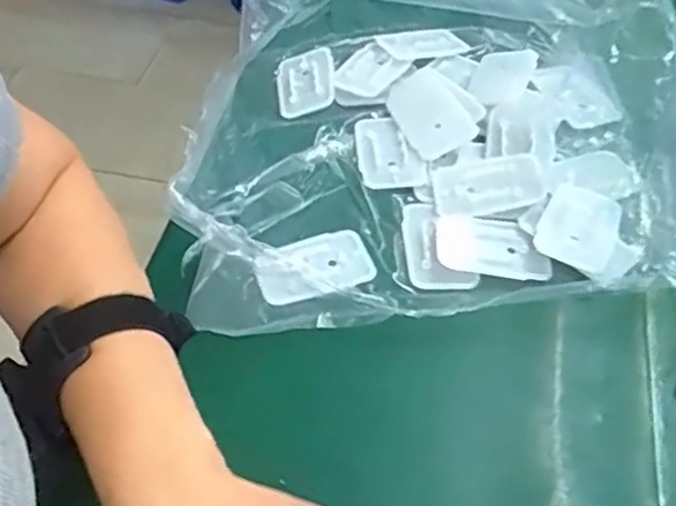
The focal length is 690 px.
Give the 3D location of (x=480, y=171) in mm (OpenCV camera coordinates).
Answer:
(91, -52, 450)

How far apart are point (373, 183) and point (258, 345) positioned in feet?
0.466

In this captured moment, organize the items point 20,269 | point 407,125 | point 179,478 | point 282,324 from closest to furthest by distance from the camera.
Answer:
point 179,478, point 20,269, point 282,324, point 407,125

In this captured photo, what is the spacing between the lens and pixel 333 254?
1.400 ft

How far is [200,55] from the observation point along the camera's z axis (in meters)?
1.658

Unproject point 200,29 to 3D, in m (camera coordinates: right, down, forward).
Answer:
(-0.336, -0.542, 1.701)

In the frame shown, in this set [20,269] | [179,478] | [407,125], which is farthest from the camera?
[407,125]

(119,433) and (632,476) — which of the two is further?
(632,476)

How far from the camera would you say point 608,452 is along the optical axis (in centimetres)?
34.6

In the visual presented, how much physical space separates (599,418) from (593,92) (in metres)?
0.248

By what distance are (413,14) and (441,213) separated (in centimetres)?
21.0

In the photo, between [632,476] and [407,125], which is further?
[407,125]

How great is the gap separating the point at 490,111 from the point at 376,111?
0.263 feet

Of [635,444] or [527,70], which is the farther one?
[527,70]

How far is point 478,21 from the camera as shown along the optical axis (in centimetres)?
55.9

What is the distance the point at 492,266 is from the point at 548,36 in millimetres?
217

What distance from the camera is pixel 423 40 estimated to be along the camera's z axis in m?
0.543

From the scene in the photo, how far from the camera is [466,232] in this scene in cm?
43.0

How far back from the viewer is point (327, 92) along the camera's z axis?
0.507 m

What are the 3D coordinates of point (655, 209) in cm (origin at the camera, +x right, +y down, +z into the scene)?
(16.8, -2.3, 37.1)

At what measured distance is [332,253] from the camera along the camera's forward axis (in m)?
0.427

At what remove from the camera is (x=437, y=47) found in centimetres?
54.0

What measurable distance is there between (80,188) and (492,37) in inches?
14.22
